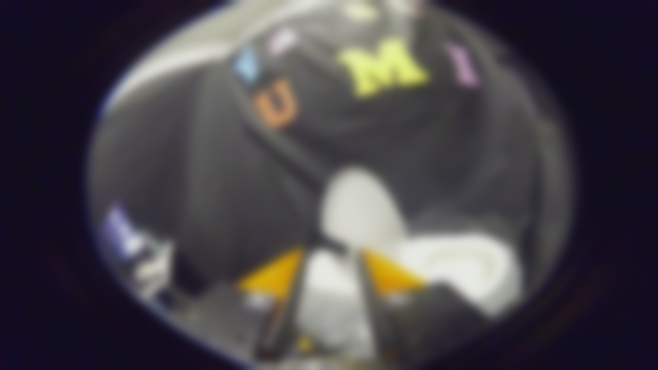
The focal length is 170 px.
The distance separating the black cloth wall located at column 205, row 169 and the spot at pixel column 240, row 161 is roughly 29.2 cm.
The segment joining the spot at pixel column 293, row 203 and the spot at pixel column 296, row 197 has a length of 6.9 cm.
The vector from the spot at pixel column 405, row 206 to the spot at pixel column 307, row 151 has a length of 85.2 cm.
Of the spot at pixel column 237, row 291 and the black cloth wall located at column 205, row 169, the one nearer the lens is the spot at pixel column 237, row 291.
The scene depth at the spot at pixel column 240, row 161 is 110.6 cm.
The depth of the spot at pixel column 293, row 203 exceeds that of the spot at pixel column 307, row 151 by 26.0 cm.
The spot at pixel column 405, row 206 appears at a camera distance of 114.5 cm.
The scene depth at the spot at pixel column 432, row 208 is 106.2 cm.
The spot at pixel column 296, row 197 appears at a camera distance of 141.4 cm.
